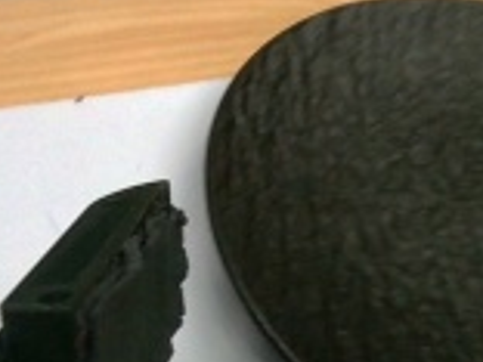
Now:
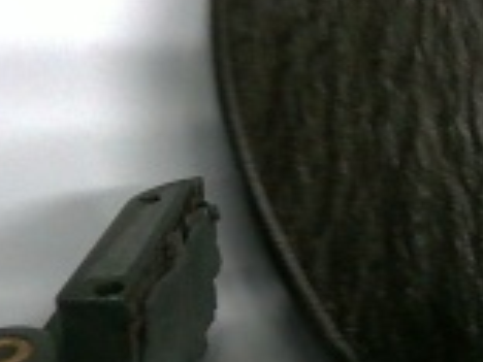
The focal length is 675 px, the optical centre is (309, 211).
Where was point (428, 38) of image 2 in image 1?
[357, 184]
